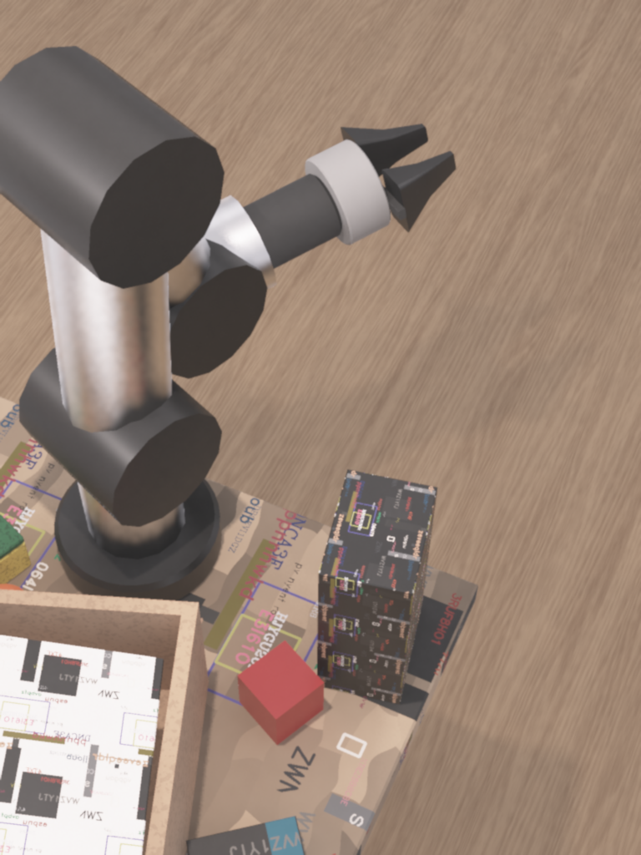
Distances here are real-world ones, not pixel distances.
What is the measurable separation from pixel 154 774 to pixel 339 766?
13.3cm

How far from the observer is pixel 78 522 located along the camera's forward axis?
108.2 centimetres

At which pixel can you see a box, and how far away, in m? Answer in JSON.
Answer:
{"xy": [373, 584], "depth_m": 0.901}

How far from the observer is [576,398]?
1.973 metres

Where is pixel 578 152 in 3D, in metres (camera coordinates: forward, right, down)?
(2.281, 0.426, -0.454)

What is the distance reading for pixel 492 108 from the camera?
2344 millimetres

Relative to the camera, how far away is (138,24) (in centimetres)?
247.2

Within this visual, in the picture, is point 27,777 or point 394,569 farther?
point 394,569

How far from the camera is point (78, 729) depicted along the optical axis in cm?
87.2

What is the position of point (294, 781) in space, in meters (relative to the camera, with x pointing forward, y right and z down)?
(0.993, -0.019, 0.254)

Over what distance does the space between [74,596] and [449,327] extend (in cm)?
119.2

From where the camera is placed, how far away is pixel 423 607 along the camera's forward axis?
42.46 inches

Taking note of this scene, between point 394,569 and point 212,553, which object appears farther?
point 212,553

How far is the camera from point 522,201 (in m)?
2.211

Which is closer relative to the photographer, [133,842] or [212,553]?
[133,842]

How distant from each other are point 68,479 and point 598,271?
119.5 cm

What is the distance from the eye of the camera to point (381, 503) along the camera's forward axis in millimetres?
938

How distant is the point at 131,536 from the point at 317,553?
158 mm
